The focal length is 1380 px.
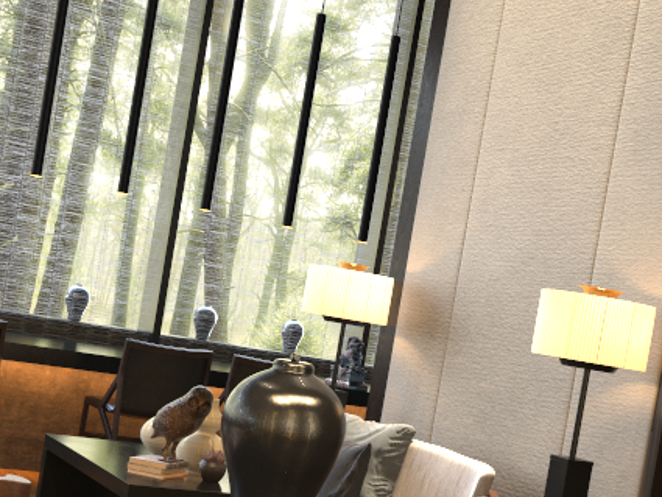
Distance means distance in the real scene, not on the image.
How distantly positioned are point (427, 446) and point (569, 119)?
1.35m

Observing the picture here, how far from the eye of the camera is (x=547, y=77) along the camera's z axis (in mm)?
5410

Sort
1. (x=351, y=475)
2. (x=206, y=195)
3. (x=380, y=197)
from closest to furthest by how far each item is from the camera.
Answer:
(x=351, y=475)
(x=206, y=195)
(x=380, y=197)

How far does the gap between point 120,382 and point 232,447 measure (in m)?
3.79

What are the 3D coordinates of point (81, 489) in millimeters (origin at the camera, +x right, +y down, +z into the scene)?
(-911, 889, 5146)

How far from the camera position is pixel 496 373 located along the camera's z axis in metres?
5.37

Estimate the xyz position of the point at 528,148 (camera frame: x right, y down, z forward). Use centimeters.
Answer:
(78, -39, 544)

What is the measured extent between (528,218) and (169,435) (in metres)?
1.73

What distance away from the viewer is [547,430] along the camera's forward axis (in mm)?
4972

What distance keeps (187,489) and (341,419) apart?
102cm

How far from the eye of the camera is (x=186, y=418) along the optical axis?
4413mm

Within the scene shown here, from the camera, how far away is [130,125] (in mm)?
7882

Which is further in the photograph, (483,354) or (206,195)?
(206,195)

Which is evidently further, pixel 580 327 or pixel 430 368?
pixel 430 368

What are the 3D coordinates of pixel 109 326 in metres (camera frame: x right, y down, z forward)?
(-1.41, 0.51, 9.13)

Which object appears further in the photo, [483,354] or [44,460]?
[483,354]

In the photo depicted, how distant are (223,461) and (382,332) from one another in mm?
1870

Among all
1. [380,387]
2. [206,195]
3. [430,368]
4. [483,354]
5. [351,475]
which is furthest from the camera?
[206,195]

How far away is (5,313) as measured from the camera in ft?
29.1

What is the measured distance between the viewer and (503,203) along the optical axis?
5540 millimetres

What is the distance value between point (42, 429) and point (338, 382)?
5.54 ft

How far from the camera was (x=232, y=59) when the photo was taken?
8108mm

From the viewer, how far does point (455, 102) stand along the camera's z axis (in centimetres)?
605
